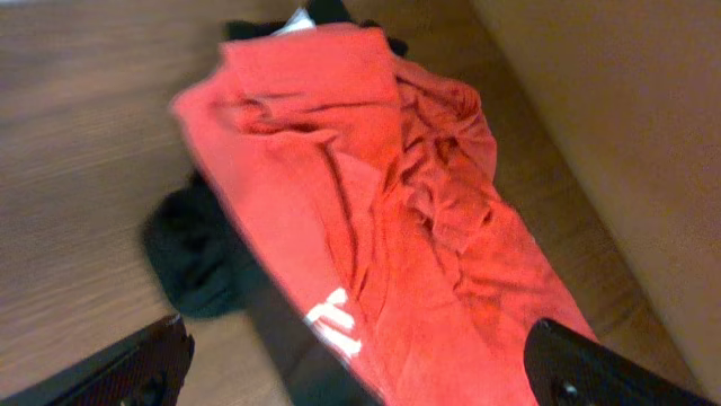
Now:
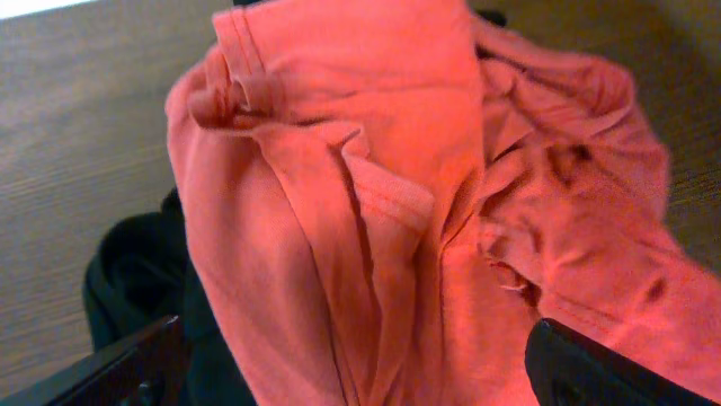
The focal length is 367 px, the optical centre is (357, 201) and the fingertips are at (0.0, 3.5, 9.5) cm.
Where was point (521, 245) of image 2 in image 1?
[423, 198]
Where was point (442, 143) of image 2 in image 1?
[380, 140]
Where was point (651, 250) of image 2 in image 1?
[486, 198]
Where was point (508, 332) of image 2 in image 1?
[417, 244]
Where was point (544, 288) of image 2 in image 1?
[435, 220]
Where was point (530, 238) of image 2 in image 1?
[427, 194]
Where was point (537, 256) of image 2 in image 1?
[431, 204]
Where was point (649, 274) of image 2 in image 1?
[484, 210]
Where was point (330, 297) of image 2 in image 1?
[328, 232]
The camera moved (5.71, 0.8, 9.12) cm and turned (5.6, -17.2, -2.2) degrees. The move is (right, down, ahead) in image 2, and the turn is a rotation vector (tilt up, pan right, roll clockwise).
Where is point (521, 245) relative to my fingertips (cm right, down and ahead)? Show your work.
Match in image 1: (423, 198)
Lens distortion: small
Corrected for the turn = (423, 198) rotated by (-5.6, 17.2, 2.2) degrees = (547, 241)
Parallax in x = 547 - 521 = 26 px
Pixels from centre = 547 - 357 = 190 px
Depth = (focal length * move right - pixels from centre * move ahead) / parallax = (367 * 5.71 - 190 * 9.12) / 26 = (2095.57 - 1732.8) / 26 = 362.77 / 26 = 14.0 cm
Right of the camera = (x - centre x) * depth / focal length = (521 - 357) * 14.0 / 367 = 6.3 cm
Down from the camera = (y - centre y) * depth / focal length = (245 - 201) * 14.0 / 367 = 1.7 cm
From the fingertips = (right, down, depth) - fingertips = (6.3, 1.7, 14.0) - (0.0, 3.5, 9.5) = (6.3, -1.8, 4.5) cm
Between the fingers? no
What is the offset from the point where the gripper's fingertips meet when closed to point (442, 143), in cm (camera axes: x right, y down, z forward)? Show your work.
Match in image 1: (380, 140)
Lens distortion: small
Corrected for the turn = (380, 140) rotated by (-5.6, 17.2, 2.2) degrees = (497, 177)
Parallax in x = 497 - 442 = 55 px
Pixels from centre = 497 - 357 = 140 px
Depth = (focal length * move right - pixels from centre * move ahead) / parallax = (367 * 5.71 - 140 * 9.12) / 55 = (2095.57 - 1276.8) / 55 = 818.77 / 55 = 14.9 cm
Right of the camera = (x - centre x) * depth / focal length = (442 - 357) * 14.9 / 367 = 3.5 cm
Down from the camera = (y - centre y) * depth / focal length = (143 - 201) * 14.9 / 367 = -2.4 cm
From the fingertips = (right, down, depth) - fingertips = (3.5, -2.4, 14.9) - (0.0, 3.5, 9.5) = (3.5, -5.9, 5.4) cm
Between the fingers? no
